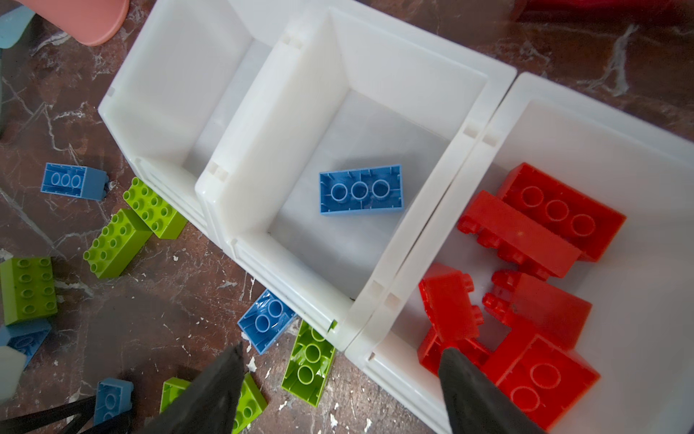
Question: If the column index for the green lego at [126, 234] were accidentally copied from the blue lego at [268, 317], would it be too small or too large, with columns numbered left to right?
A. too large
B. too small
Answer: A

Question: To keep the green lego at [126, 234] in the shot while discarding one half, right or left, which half goes?
A. right
B. left
Answer: A

Question: If the gripper slid straight sideways into the blue lego at [268, 317], which side of the blue lego at [268, 317], as the camera sees it, would not take the hit, left or right?
A. left
B. right
Answer: A

